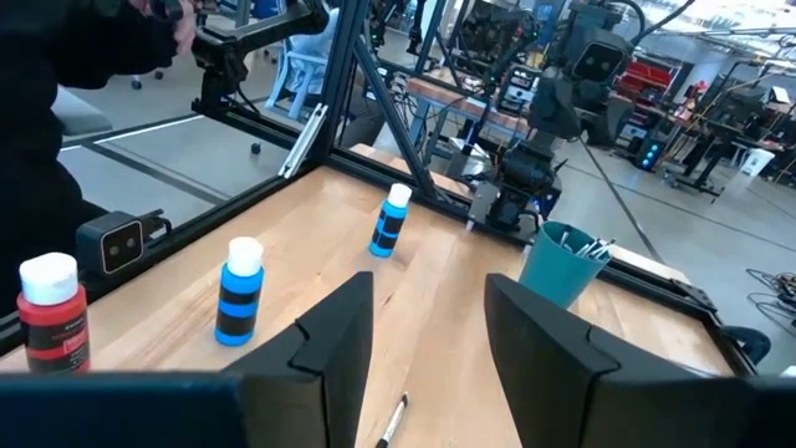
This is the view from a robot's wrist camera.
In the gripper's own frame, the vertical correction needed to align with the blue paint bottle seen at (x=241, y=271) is 97 mm down.
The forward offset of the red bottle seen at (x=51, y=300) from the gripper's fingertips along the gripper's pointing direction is 122 mm.
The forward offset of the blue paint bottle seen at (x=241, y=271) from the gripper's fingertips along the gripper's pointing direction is 194 mm.
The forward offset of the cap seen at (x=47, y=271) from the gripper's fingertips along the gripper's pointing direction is 125 mm.
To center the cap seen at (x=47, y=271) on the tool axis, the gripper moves 226 mm left and 61 mm down.
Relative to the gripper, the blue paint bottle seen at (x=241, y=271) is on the left.
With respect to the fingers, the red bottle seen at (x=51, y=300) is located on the left.
